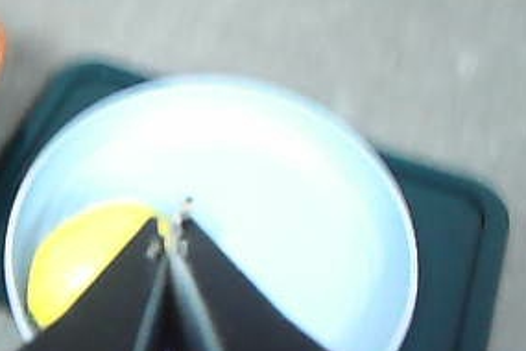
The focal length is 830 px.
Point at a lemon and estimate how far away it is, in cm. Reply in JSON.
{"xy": [85, 242], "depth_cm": 36.9}
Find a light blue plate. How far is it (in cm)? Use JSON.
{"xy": [294, 196], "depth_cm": 44.4}
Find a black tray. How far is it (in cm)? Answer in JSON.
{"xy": [458, 215], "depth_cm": 44.1}
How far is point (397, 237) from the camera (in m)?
0.409
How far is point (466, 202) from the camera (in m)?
0.446
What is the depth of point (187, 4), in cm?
55.6
